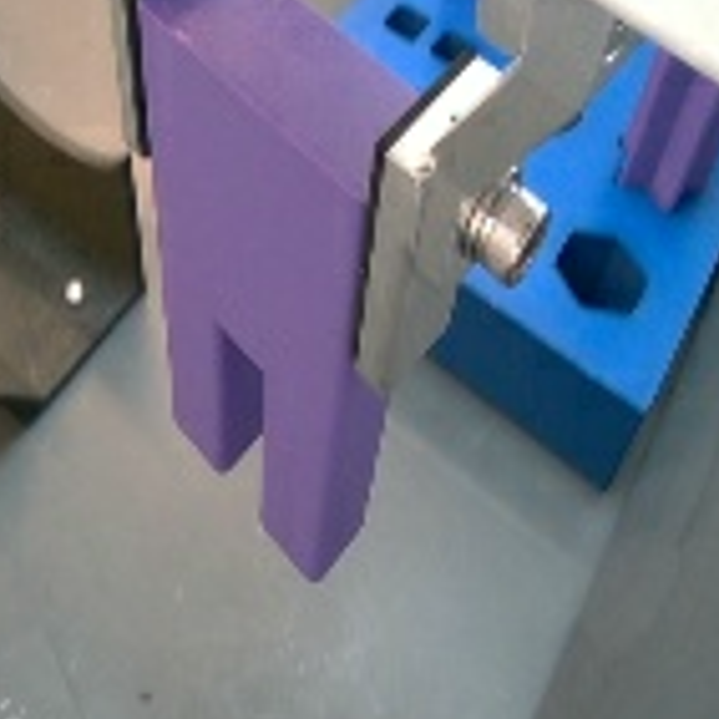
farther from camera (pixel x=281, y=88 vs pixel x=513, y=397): pixel x=513, y=397
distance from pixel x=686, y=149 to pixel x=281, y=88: 12.9 inches
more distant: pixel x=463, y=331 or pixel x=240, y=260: pixel x=463, y=331
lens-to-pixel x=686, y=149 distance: 15.9 inches
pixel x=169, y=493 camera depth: 14.5 inches
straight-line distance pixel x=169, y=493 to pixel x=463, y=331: 6.1 inches
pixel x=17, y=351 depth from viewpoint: 15.3 inches
